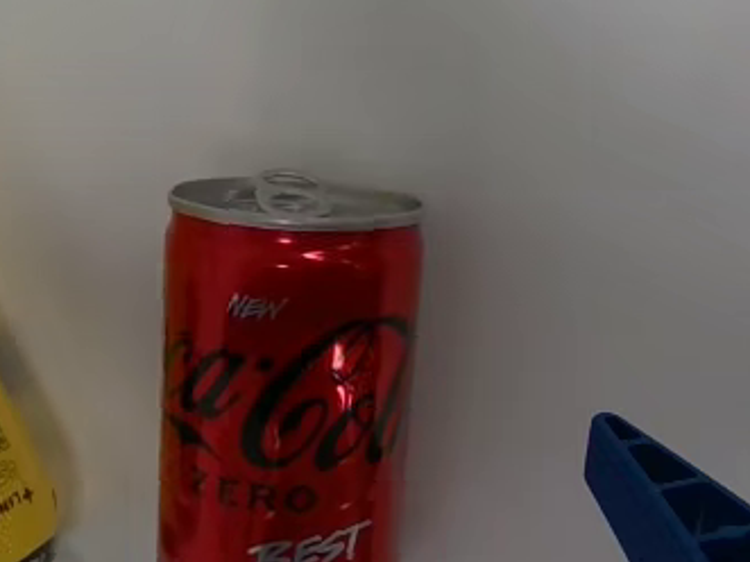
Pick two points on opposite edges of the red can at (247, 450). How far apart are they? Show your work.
Physical size ~ 4.7 cm
Opposite edges: (163, 448), (403, 454)
Size in the image = sqrt((403 - 163)**2 + (454 - 448)**2) = 240 px
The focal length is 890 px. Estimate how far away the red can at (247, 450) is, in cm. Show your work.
Depth = focal length * physical size / size in the image = 890 * 4.7 / 240 = 17.4 cm
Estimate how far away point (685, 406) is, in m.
0.18
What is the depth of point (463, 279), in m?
0.20
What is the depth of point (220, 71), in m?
0.21
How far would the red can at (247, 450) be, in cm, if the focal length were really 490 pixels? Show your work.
Depth = focal length * physical size / size in the image = 490 * 4.7 / 240 = 9.6 cm
